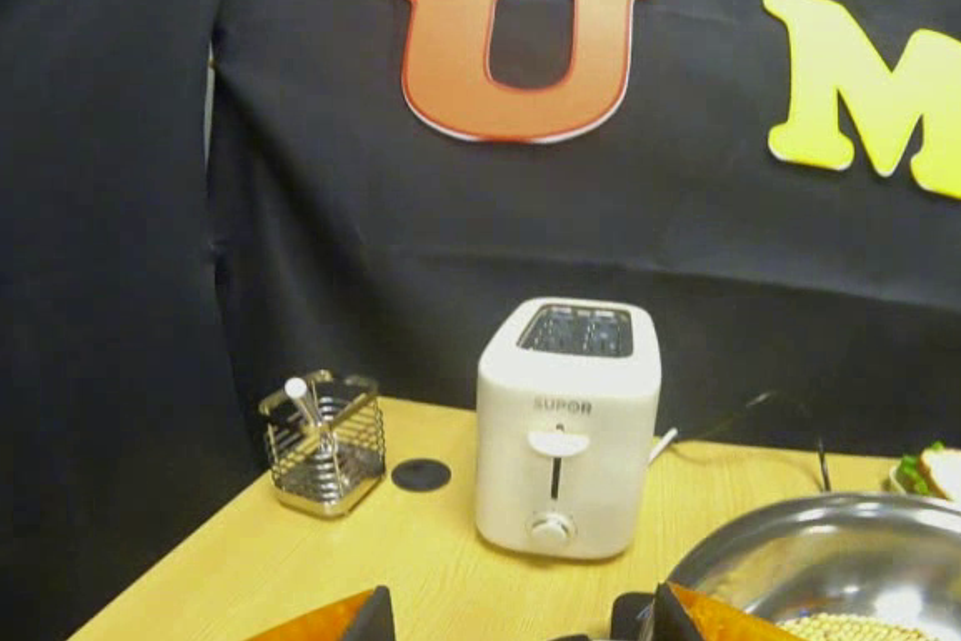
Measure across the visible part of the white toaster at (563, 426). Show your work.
Real size ≈ 10.3 cm
Edges: (478, 419), (652, 435)
Size in pixels = √((652 − 478)² + (435 − 419)²) = 175 px
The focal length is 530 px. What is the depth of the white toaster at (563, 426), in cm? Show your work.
Depth = focal length × real size / size in pixels = 530 × 10.3 / 175 = 31.2 cm
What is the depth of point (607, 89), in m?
0.52
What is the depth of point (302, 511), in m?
0.36
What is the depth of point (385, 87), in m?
0.53
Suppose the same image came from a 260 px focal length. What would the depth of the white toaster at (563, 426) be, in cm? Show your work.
Depth = focal length × real size / size in pixels = 260 × 10.3 / 175 = 15.3 cm
